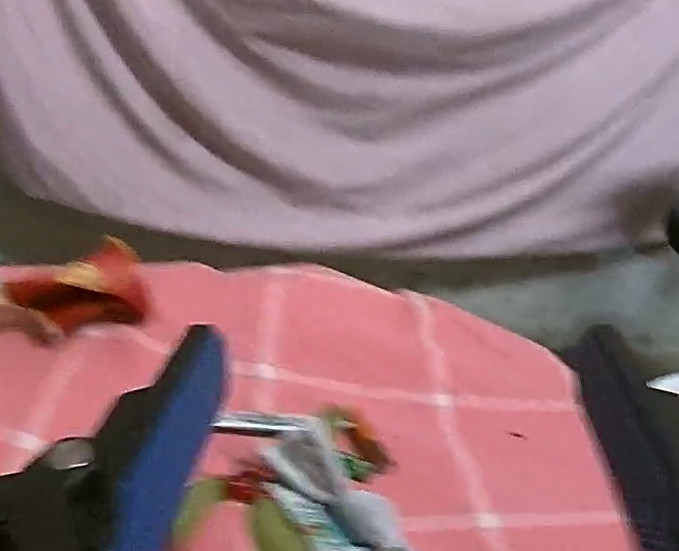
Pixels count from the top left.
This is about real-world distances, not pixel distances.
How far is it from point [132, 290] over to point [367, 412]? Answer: Roughly 5.6 in.
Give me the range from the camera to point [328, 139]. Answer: Roughly 40.2 in.
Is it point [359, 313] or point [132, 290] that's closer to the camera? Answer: Point [132, 290].
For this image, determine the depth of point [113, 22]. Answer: Roughly 34.7 in.
